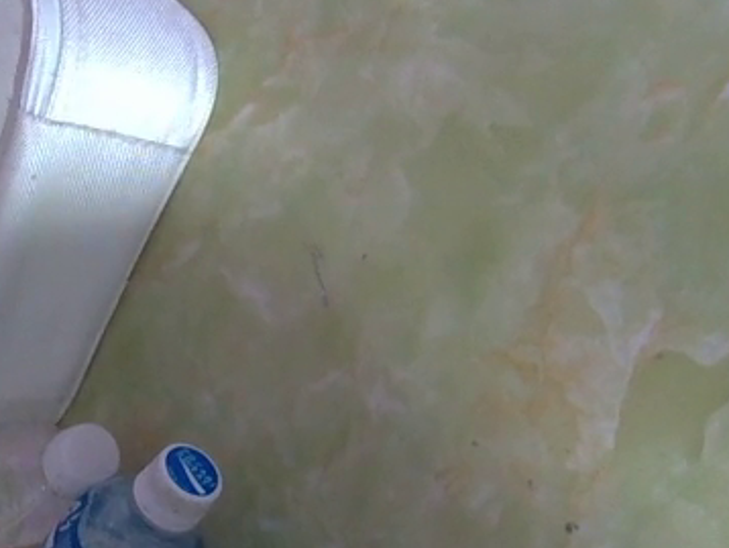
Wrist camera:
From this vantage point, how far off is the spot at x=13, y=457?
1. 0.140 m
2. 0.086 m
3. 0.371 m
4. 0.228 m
3
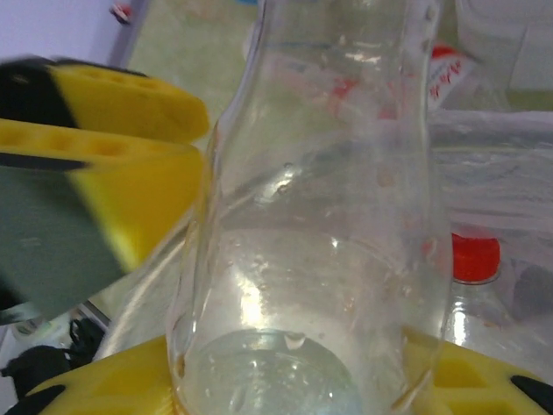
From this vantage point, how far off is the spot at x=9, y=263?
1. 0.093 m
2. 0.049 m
1
